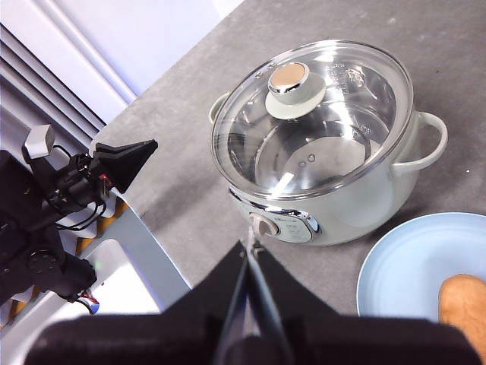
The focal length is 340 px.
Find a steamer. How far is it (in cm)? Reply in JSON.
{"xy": [364, 198], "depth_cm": 35.6}
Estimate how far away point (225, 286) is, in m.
0.092
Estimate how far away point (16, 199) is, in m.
0.401
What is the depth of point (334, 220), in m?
0.370
